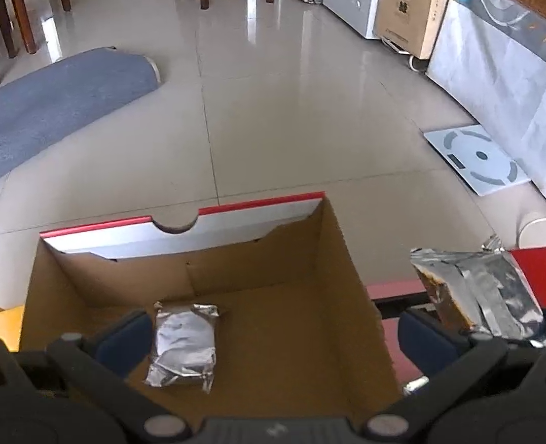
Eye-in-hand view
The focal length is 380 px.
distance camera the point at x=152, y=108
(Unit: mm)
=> It's 1064 mm away.
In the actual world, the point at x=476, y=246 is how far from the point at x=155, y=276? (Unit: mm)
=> 695 mm or so.
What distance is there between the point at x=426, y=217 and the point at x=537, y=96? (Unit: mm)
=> Around 489 mm, point to point.
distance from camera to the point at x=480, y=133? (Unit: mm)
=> Estimated at 1002 mm.
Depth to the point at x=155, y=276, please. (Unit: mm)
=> Estimated at 319 mm.
